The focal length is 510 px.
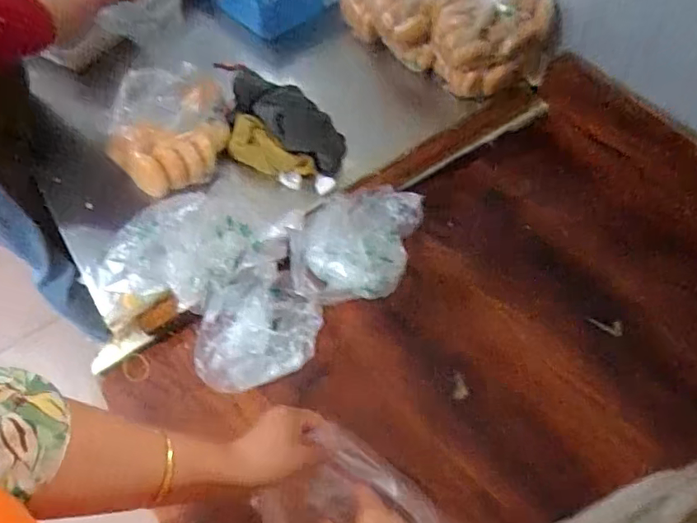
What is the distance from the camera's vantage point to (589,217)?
2.475 feet

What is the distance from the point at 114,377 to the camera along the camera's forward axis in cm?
70.9

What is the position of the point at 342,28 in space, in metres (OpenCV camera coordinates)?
(-0.010, -0.446, 1.010)

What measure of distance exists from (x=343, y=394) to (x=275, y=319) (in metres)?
0.14

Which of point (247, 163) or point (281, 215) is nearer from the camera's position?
point (281, 215)

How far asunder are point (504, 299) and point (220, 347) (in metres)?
0.40

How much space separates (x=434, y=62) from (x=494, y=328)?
46.5 centimetres

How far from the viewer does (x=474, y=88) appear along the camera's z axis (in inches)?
33.53

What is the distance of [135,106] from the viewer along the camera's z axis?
79.6 cm

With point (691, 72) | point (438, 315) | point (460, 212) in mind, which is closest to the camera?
point (438, 315)

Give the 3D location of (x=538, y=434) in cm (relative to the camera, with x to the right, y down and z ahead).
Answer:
(22.8, 20.8, 58.6)

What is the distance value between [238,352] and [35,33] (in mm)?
519

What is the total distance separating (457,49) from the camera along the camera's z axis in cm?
78.4

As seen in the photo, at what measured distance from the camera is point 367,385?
65.8 cm

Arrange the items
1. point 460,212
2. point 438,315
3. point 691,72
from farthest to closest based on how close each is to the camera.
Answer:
1. point 691,72
2. point 460,212
3. point 438,315

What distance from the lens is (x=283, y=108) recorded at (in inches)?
32.79

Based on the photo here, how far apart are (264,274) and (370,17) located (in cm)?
49.3

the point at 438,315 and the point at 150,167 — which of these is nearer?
the point at 438,315

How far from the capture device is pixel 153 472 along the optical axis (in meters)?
0.41

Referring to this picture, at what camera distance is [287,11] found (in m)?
1.04

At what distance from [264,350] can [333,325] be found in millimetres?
104

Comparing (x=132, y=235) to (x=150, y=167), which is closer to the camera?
(x=132, y=235)

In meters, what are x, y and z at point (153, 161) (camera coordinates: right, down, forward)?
(-0.299, -0.153, 0.811)
